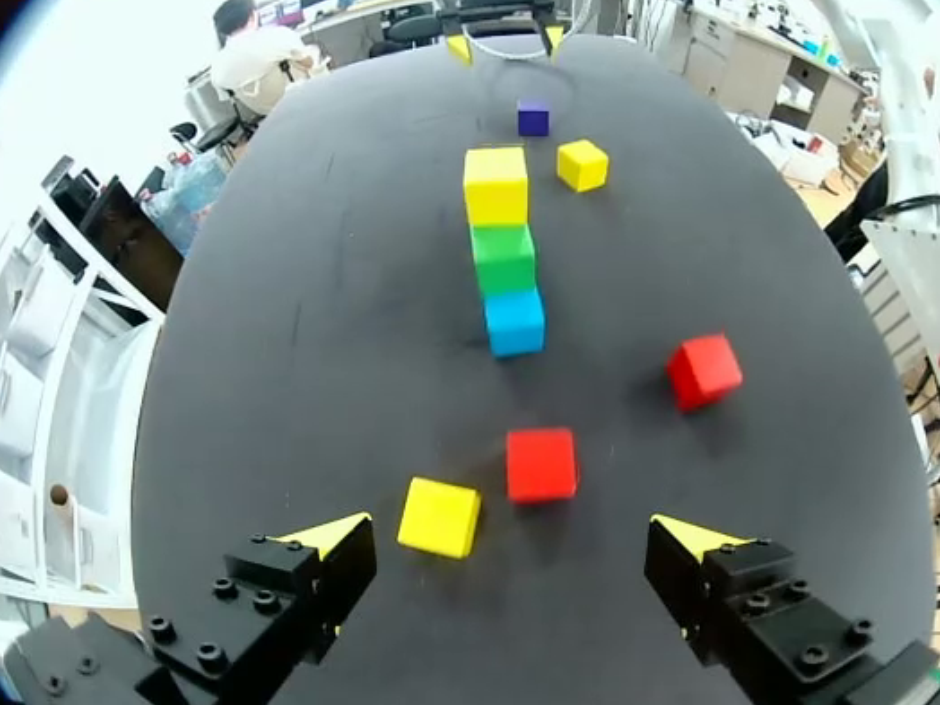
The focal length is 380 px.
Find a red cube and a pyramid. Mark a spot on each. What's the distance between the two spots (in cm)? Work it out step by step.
Red cube: pixel (540, 463), depth ≈ 16.8 cm
Pyramid: pixel (504, 255), depth ≈ 17.8 cm
Difference in the image plane ≈ 10.0 cm
Depth difference = 17.8 - 16.8 = 1.0 cm
Straight-line distance = √(difference in the image plane² + depth difference²) = √(10.0² + 1.0²) = 10.0 cm
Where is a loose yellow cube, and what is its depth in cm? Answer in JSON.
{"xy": [438, 519], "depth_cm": 15.9}
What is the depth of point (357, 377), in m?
0.221
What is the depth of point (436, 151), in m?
0.315
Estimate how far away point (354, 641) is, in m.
0.158
